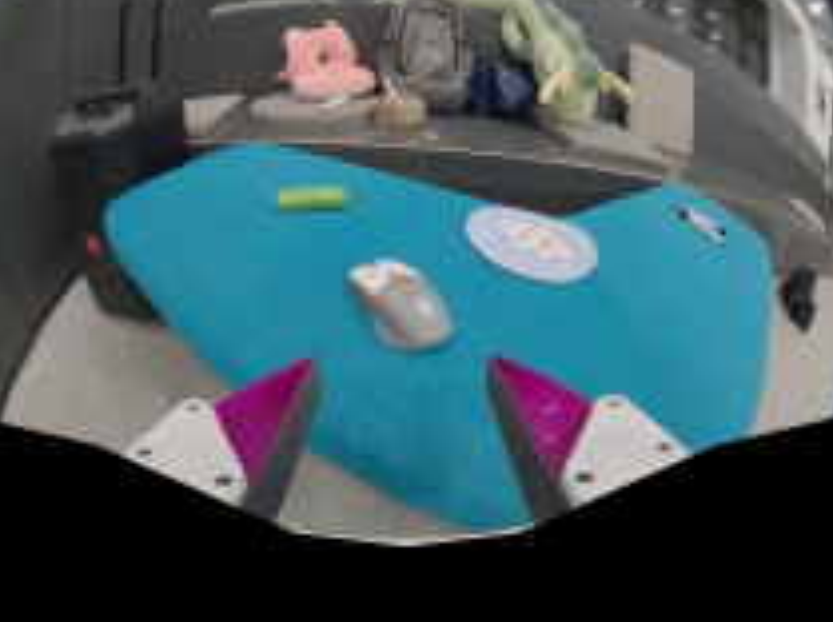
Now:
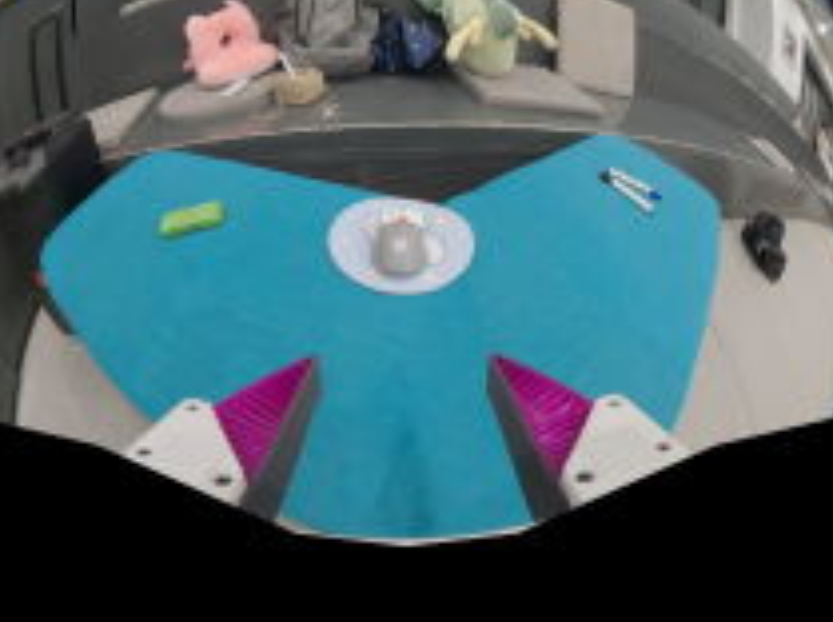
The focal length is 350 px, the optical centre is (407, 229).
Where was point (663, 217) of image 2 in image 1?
[726, 254]
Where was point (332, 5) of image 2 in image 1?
[432, 41]
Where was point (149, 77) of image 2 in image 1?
[235, 83]
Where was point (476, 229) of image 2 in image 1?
[592, 240]
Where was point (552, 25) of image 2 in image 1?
[626, 81]
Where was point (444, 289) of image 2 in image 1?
[579, 282]
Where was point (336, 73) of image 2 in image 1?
[431, 106]
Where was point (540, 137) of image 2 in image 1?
[620, 181]
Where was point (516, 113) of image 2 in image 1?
[599, 158]
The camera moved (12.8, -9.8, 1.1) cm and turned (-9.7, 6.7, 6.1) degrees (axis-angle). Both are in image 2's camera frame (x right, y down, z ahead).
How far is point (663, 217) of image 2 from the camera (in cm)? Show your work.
In image 1: (726, 254)
Lens distortion: too large to triangulate
Depth by eye: about 58.0 cm
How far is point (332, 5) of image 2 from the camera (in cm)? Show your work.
In image 1: (432, 41)
Lens distortion: too large to triangulate
Depth by eye: about 93.9 cm
